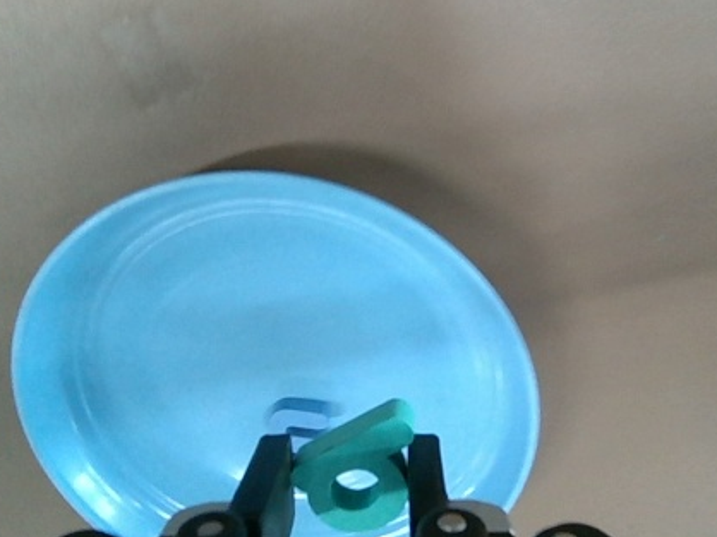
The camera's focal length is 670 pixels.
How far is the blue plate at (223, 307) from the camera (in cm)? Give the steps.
Physical span ≈ 18.4 cm
Edge pixels: (15, 381), (514, 322)
Span in the image = sqrt((514 - 15)^2 + (381 - 322)^2) = 502 px
Depth = focal length * physical span / span in the image = 670 * 18.4 / 502 = 24.6 cm
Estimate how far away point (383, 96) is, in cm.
22.3
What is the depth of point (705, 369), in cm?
25.8
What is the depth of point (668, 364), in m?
0.258
